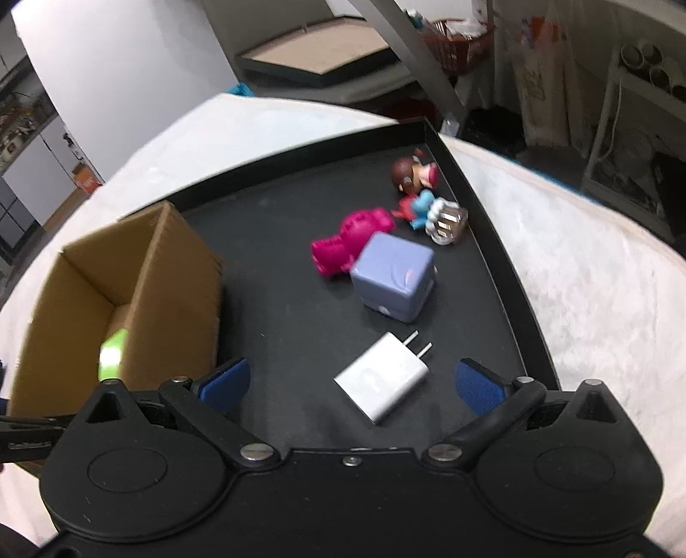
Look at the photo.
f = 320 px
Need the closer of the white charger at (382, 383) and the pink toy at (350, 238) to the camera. The white charger.
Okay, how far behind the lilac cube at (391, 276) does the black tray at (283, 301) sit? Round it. ~6 centimeters.
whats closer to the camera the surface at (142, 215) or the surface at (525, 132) The surface at (142, 215).
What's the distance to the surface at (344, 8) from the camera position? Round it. ~72 centimeters.
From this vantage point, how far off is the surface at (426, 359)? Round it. ~20 centimeters.
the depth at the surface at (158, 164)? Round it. ~48 centimeters.
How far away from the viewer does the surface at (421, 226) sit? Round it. ~26 centimeters.
